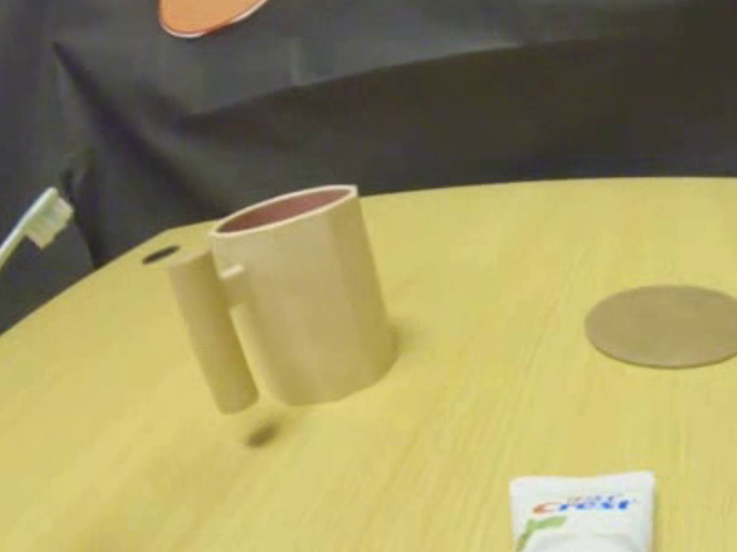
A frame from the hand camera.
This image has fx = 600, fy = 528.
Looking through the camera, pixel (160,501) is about 10 inches away.
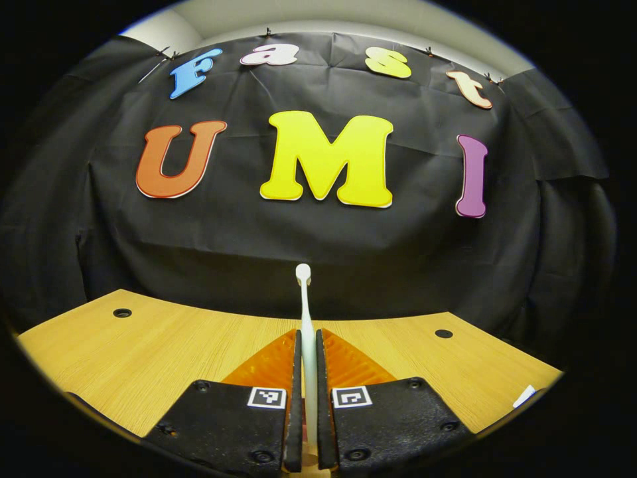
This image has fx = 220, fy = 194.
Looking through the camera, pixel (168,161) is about 18 inches away.
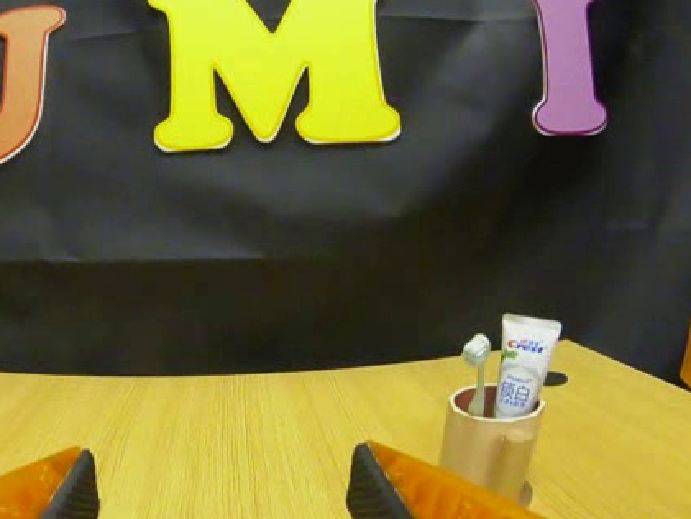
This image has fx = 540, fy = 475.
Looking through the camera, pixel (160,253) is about 21 inches away.
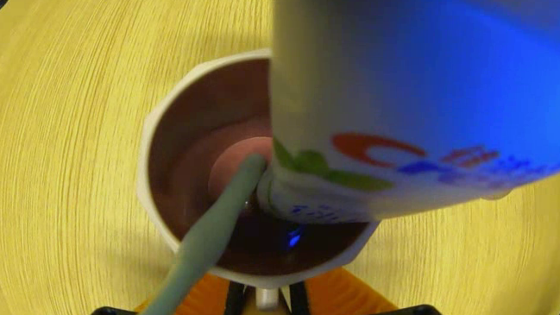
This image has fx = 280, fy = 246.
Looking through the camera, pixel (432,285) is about 9 inches away.
